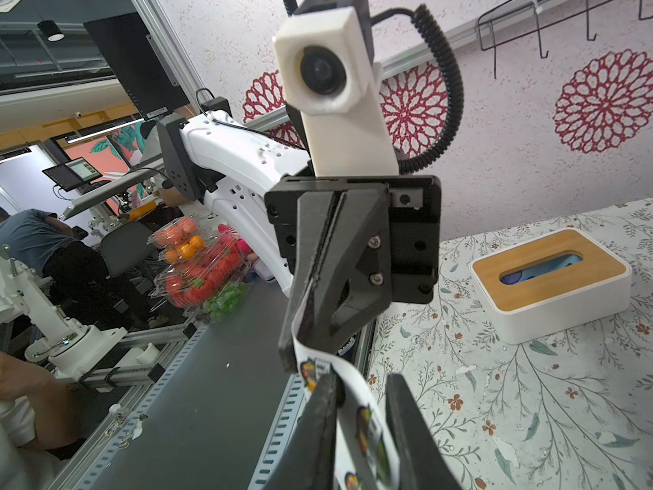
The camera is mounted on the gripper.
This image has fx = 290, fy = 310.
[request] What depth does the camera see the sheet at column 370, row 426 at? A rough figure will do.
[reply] From where the picture was taken, the sheet is about 8 cm away.
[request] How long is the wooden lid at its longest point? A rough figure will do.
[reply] The true length of the wooden lid, not its pixel size, is 17 cm.
